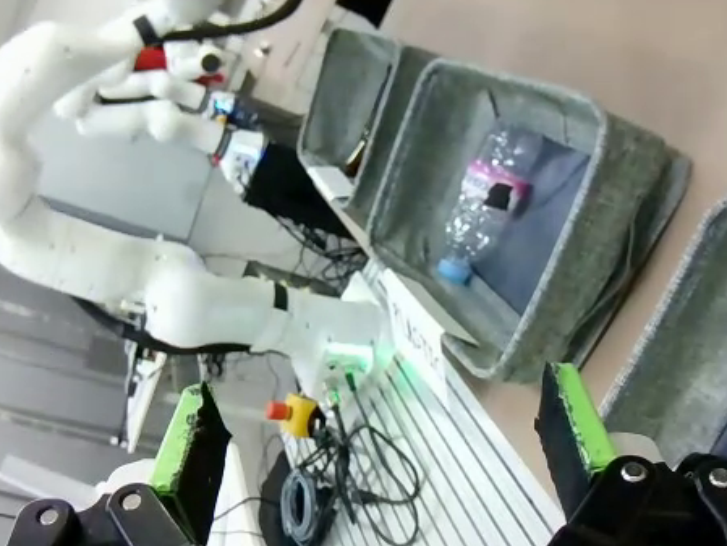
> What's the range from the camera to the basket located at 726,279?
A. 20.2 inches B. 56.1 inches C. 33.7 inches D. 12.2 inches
D
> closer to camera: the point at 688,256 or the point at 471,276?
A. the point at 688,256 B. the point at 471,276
A
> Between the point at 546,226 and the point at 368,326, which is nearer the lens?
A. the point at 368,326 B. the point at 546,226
B
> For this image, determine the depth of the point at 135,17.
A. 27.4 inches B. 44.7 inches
A
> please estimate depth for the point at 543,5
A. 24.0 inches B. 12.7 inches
A
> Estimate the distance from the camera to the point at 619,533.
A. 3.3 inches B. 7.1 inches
A
